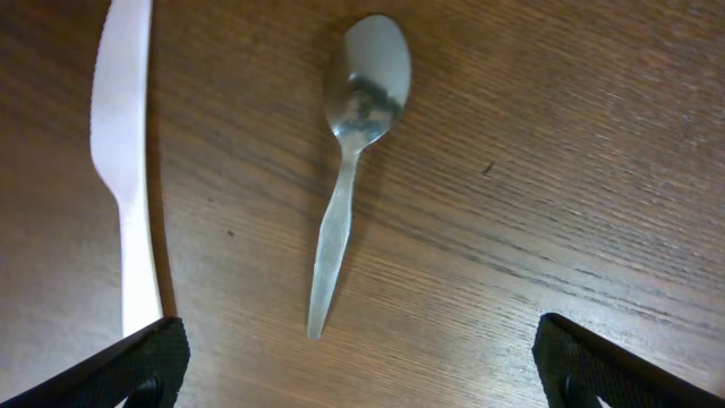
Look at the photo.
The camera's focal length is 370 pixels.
The point at (571,268) sits deeper in the scene than the point at (633,138), by 0.021 m.
The picture puts the point at (306,256) at a depth of 0.157 m.
The point at (426,264) sits 0.153 m from the camera.
From the lens, the point at (493,227) is about 0.144 m away.
The vector from the point at (571,268) to the point at (493,227) has a length of 0.037 m.
The picture puts the point at (233,117) at a depth of 0.137 m.
Measured from the camera, the point at (233,286) is 0.166 m away.
